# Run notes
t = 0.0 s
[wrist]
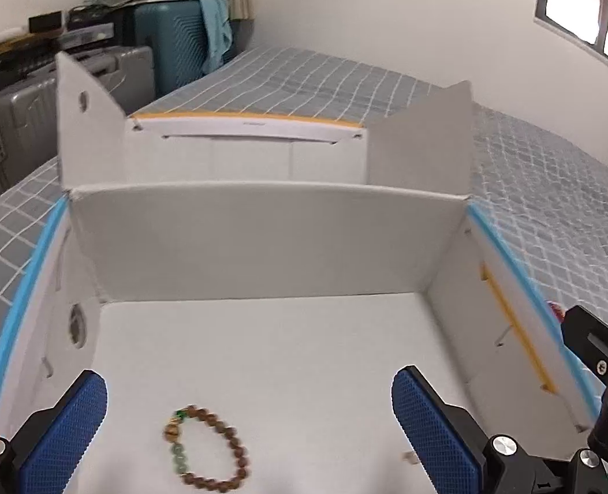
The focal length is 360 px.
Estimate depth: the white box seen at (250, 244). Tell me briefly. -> Around 27.8 centimetres.
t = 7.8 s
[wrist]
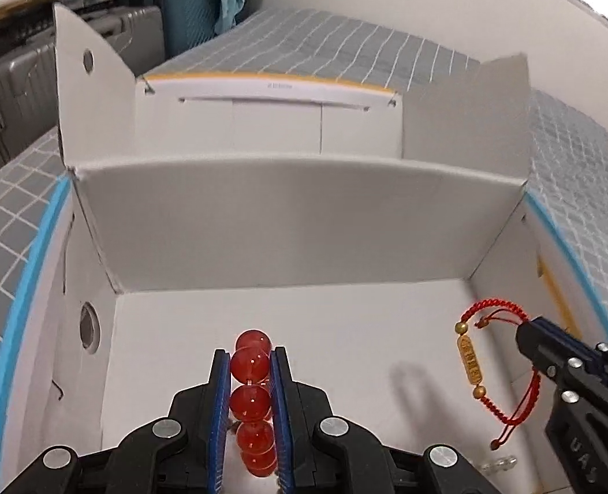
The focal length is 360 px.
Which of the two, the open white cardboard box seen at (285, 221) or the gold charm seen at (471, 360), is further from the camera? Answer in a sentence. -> The open white cardboard box is deeper.
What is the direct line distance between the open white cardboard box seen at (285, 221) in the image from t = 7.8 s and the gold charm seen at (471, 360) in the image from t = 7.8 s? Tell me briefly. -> roughly 14.4 centimetres
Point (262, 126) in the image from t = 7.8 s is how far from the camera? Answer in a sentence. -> That's 40.8 centimetres.
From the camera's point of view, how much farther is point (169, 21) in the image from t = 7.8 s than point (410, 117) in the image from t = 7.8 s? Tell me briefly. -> Something like 27.3 centimetres.
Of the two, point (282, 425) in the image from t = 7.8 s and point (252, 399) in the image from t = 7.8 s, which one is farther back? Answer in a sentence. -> Point (252, 399) in the image from t = 7.8 s, it's more distant.
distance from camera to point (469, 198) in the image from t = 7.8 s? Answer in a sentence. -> It's roughly 24.8 centimetres from the lens.
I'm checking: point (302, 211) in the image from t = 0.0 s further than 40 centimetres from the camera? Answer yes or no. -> No.
